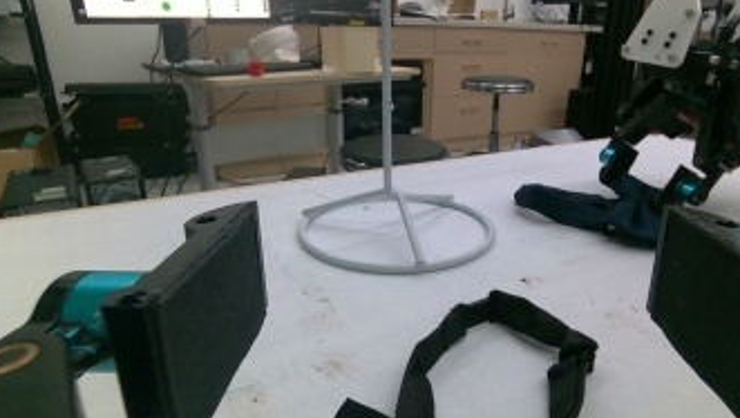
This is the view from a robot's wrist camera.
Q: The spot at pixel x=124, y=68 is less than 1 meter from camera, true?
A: No.
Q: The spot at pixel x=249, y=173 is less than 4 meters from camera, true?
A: Yes.
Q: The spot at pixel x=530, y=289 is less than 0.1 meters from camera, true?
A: No.
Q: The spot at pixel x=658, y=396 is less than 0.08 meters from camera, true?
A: No.
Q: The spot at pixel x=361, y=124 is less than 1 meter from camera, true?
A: No.
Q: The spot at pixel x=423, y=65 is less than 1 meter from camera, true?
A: No.
